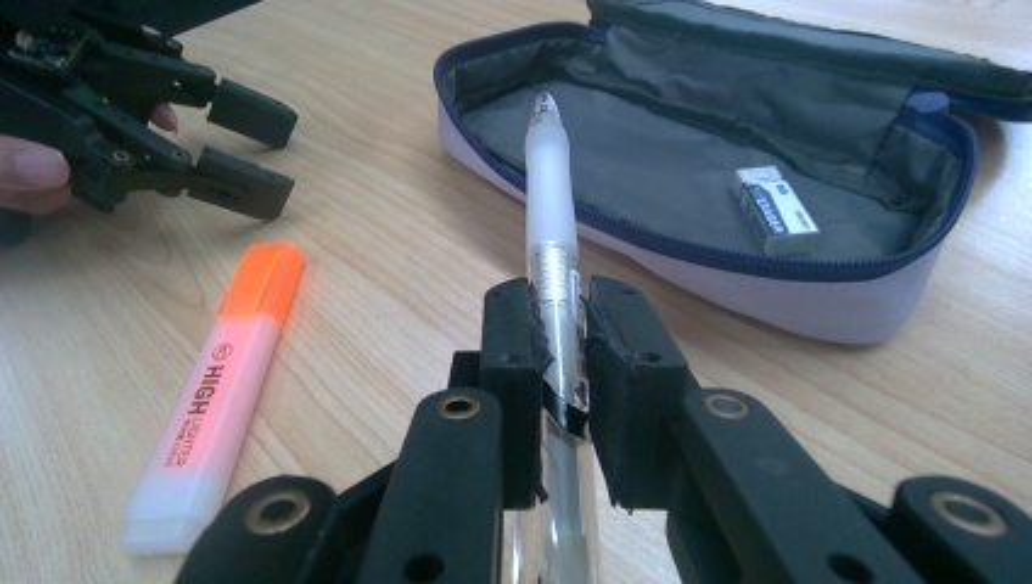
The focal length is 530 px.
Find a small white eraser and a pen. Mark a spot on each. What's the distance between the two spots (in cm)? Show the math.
Small white eraser: pixel (780, 217), depth: about 20.1 cm
Pen: pixel (181, 492), depth: about 15.5 cm
Gap across the image: about 21.8 cm
Depth gap = 20.1 - 15.5 = 4.6 cm
Distance = sqrt(gap across the image^2 + depth gap^2) = sqrt(21.8^2 + 4.6^2) = 22.3 cm
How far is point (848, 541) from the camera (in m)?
0.049
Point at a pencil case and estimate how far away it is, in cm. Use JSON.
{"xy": [707, 91], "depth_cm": 26.7}
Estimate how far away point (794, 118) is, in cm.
24.4
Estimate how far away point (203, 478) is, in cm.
15.9
